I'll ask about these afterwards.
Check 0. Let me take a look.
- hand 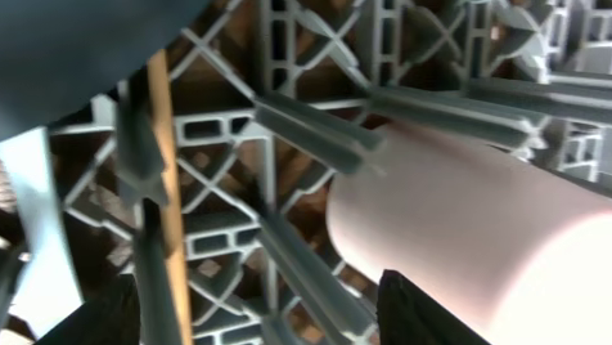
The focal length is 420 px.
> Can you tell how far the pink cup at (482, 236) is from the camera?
In camera coordinates, the pink cup at (482, 236) has a depth of 5.0 inches.
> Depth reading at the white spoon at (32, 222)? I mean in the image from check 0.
The image puts the white spoon at (32, 222) at a depth of 5.1 inches.
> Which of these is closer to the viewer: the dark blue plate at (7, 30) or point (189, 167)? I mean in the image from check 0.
Looking at the dark blue plate at (7, 30) and point (189, 167), what sits nearer the lens is the dark blue plate at (7, 30).
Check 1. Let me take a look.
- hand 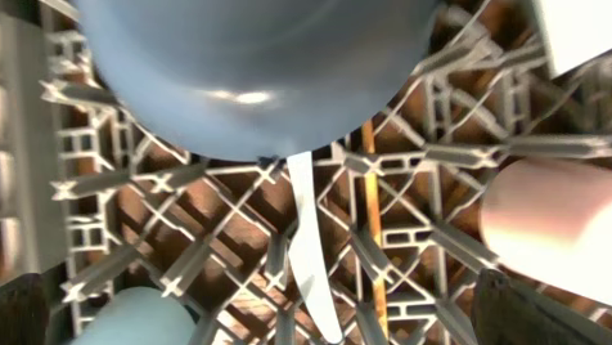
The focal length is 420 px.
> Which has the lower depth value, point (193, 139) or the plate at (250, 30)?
For point (193, 139) versus the plate at (250, 30), closer to the camera is the plate at (250, 30).
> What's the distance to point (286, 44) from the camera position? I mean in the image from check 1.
Point (286, 44) is at a depth of 7.1 inches.
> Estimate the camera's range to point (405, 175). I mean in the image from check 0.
The depth of point (405, 175) is 6.1 inches.
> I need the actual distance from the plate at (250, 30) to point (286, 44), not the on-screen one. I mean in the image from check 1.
A straight line from the plate at (250, 30) to point (286, 44) would be 0.7 inches long.
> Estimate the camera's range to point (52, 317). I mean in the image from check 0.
The scene depth at point (52, 317) is 5.7 inches.
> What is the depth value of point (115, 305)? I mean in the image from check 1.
Point (115, 305) is at a depth of 10.3 inches.
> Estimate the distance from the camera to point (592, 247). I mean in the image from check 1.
Seen from the camera, point (592, 247) lies at a depth of 7.8 inches.
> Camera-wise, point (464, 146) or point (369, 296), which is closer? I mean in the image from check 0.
From the camera's viewpoint, the closer of point (464, 146) and point (369, 296) is point (464, 146).
